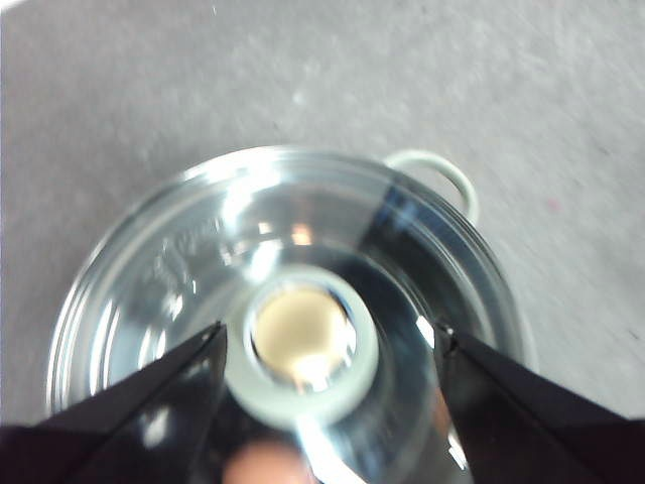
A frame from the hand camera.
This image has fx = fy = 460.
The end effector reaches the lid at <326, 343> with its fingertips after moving 0.2cm left, 3.1cm down and 4.4cm forward.
